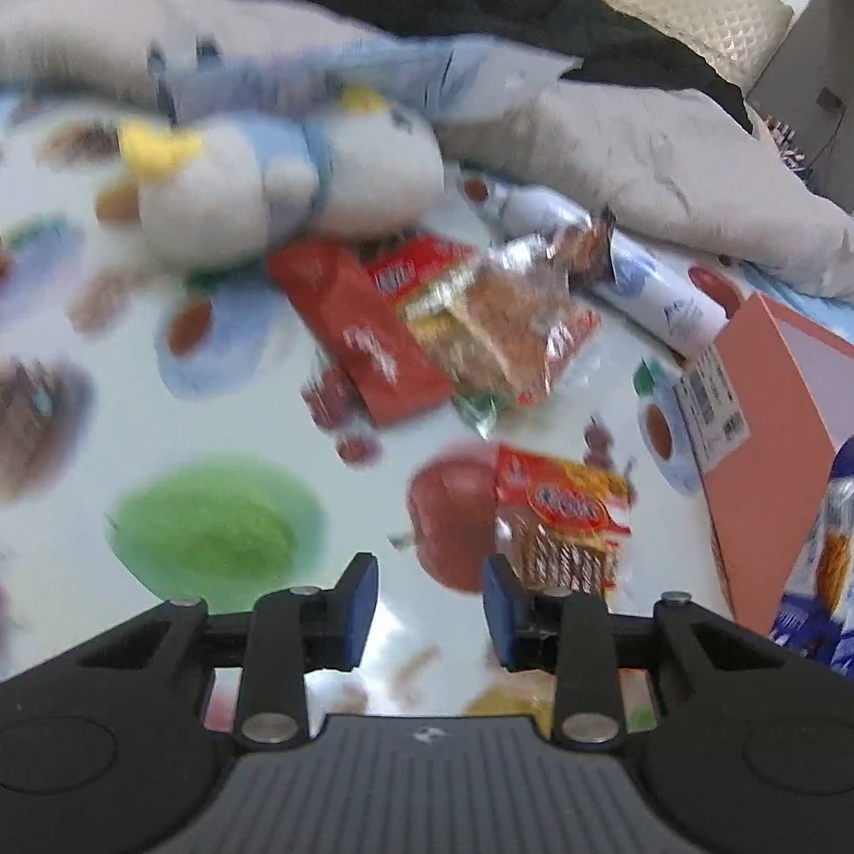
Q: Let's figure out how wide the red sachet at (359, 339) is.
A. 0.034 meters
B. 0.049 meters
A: B. 0.049 meters
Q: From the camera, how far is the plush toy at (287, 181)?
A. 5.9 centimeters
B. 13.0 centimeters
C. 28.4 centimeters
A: C. 28.4 centimeters
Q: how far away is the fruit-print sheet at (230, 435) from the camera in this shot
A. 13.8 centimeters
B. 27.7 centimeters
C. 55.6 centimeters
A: B. 27.7 centimeters
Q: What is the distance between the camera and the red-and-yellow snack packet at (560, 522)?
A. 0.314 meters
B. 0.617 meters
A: A. 0.314 meters
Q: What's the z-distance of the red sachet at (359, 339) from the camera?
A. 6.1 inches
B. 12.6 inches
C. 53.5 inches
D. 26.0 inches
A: B. 12.6 inches
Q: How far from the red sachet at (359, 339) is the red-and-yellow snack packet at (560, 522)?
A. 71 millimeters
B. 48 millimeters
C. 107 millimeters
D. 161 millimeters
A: D. 161 millimeters
